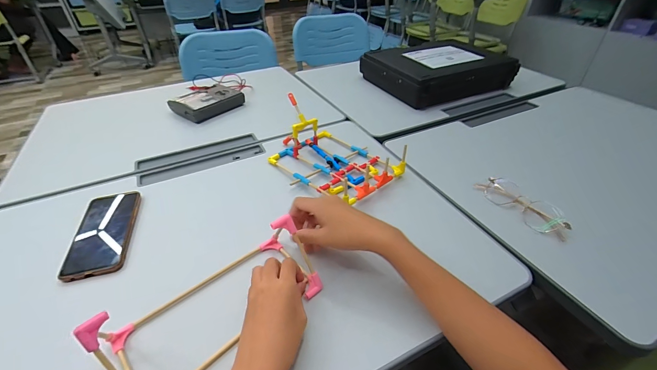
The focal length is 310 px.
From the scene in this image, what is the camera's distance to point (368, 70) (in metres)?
0.931

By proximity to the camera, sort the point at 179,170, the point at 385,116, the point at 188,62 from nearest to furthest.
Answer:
the point at 179,170 → the point at 385,116 → the point at 188,62

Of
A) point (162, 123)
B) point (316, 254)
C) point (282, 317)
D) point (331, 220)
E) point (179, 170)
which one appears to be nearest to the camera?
point (282, 317)

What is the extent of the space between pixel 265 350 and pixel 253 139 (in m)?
0.487

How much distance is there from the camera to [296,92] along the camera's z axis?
0.895m

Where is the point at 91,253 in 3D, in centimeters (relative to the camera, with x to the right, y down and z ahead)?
(-32.7, 9.5, 42.6)

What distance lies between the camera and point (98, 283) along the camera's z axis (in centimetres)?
41.1

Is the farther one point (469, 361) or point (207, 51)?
point (207, 51)

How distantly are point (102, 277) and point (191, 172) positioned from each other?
0.237m

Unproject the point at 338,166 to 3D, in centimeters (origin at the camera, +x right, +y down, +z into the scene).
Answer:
(1.9, -3.4, 58.1)

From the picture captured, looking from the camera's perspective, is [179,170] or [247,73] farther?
[247,73]

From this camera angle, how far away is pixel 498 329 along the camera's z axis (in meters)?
0.316

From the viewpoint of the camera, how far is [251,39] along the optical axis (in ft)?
4.566

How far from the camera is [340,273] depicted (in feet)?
1.349

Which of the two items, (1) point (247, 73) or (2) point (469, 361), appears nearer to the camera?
(2) point (469, 361)

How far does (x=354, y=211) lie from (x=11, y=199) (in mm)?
596

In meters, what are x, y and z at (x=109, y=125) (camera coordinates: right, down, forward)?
(-0.488, -0.132, 0.689)

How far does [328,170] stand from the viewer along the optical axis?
0.568 m

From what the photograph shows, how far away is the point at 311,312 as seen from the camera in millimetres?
369

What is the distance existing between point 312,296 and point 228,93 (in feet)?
2.044

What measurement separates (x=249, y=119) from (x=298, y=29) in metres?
0.984

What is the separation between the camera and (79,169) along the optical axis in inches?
22.72

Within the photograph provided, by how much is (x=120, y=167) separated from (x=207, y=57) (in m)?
0.907
